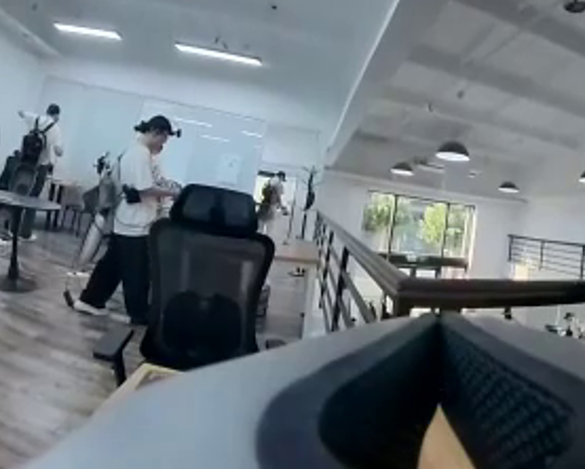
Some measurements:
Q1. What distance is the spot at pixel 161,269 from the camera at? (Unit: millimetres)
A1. approximately 1362 millimetres

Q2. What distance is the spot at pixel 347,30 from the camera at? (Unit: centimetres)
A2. approximately 383.2 centimetres

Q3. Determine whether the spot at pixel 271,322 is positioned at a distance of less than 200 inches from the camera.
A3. yes

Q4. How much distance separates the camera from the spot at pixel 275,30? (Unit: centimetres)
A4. approximately 436.0 centimetres

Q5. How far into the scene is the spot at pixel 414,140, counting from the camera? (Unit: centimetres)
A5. approximately 654.2 centimetres

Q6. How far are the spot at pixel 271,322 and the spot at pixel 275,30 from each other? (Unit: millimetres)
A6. approximately 3980 millimetres

